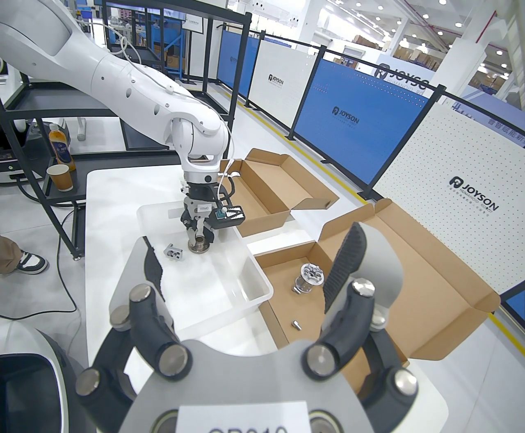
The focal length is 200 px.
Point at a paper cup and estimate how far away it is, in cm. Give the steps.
Position in the image: (59, 173)
Edge pixels: (56, 164), (63, 191)
Size in pixels = √((63 - 56)² + (191 - 164)²) = 28 px
Actual size ≈ 11.4 cm
Distance = focal length · actual size / size in pixels = 200 · 11.4 / 28 = 81.4 cm
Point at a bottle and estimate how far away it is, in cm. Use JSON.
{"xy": [57, 137], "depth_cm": 78.3}
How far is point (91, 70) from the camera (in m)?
0.282
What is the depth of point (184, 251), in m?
0.478
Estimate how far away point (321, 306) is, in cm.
45.8
